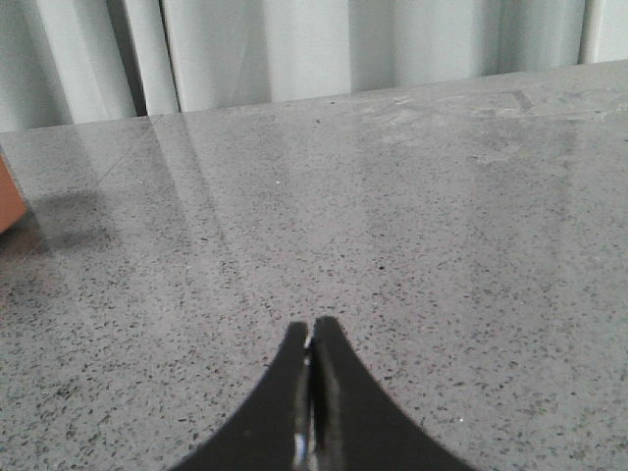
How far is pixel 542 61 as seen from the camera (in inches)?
24.74

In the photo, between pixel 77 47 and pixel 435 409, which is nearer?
pixel 435 409

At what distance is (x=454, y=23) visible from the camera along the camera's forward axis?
0.606 meters

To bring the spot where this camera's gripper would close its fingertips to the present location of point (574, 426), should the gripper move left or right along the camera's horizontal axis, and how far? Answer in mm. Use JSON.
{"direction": "right", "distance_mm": 91}

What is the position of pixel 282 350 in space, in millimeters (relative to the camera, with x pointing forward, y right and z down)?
(96, -6, 25)

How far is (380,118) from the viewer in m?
0.528

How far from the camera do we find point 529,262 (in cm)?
26.4

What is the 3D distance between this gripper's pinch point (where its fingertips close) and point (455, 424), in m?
0.091

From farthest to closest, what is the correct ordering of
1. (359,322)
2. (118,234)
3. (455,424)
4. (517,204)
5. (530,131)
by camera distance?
(530,131)
(118,234)
(517,204)
(359,322)
(455,424)

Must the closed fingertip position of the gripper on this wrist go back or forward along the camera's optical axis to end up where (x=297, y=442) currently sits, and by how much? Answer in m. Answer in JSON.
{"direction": "back", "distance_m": 0.049}

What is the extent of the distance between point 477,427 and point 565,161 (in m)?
0.266

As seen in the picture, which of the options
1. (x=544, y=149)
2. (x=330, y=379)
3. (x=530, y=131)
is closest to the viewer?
(x=330, y=379)

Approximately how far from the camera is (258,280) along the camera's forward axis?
10.92 inches

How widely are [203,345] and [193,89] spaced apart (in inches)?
18.62

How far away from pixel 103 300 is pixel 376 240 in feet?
0.540

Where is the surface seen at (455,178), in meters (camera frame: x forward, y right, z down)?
(0.369, 0.110, -0.035)

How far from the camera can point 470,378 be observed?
0.198m

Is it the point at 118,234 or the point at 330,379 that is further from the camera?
the point at 118,234

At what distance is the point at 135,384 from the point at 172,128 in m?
0.421

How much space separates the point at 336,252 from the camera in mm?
295

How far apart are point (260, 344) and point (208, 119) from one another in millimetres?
429

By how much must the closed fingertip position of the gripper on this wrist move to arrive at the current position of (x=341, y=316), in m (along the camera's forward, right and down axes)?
(0.125, 0.013, 0.014)

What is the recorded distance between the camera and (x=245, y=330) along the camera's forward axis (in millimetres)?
240

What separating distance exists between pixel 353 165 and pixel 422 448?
36.2 cm

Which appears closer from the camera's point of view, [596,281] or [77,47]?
[596,281]

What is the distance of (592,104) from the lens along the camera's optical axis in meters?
0.482

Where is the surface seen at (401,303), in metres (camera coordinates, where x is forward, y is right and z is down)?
(0.245, 0.046, 0.040)
